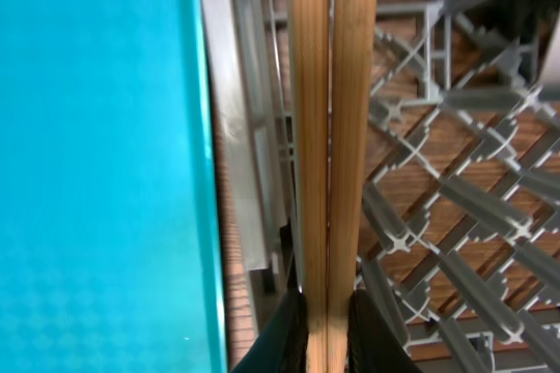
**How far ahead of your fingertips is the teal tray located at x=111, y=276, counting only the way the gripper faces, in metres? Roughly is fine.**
0.11m

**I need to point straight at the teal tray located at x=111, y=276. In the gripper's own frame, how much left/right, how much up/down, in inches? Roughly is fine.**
6in left, 3in down

